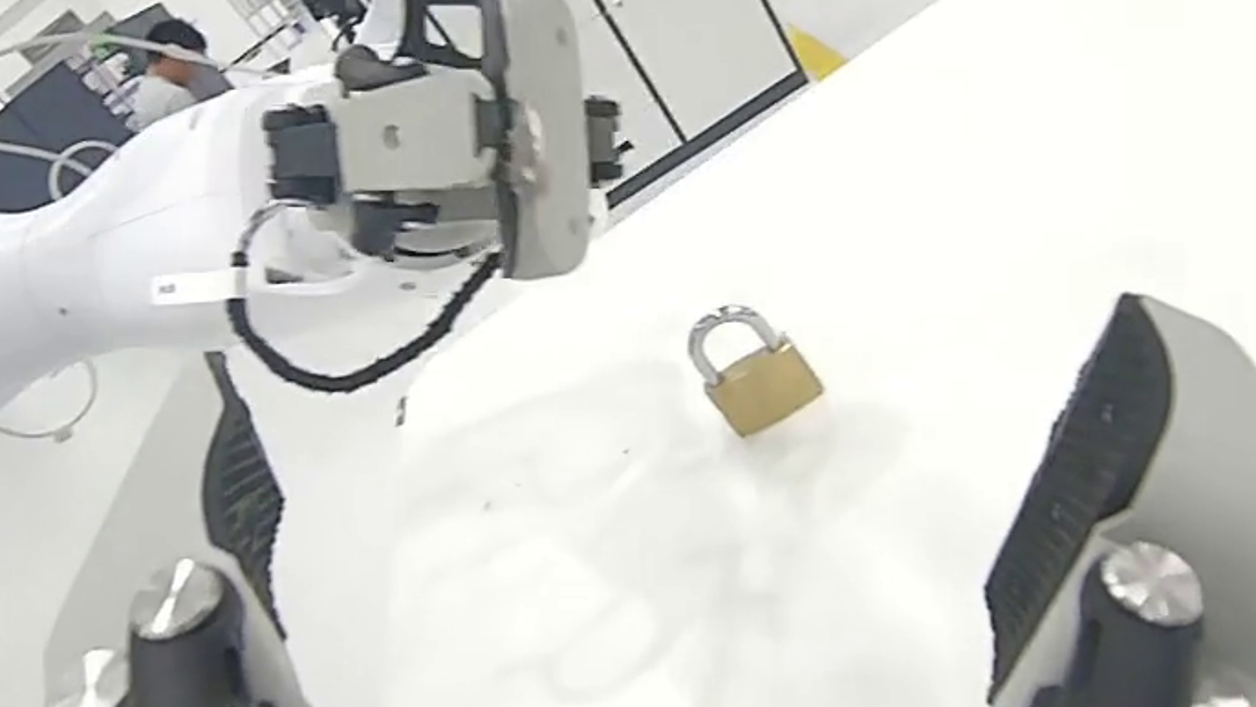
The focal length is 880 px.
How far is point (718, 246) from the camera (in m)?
0.549
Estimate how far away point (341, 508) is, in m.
2.145
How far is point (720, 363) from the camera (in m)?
0.453
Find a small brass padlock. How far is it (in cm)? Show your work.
Pixel: (773, 381)
Endpoints: (708, 395), (787, 338)
Apparent span = √((787 - 708)² + (395 - 338)²) = 97 px
Physical span ≈ 4.3 cm
Distance = focal length · physical span / apparent span = 880 · 4.3 / 97 = 39.0 cm
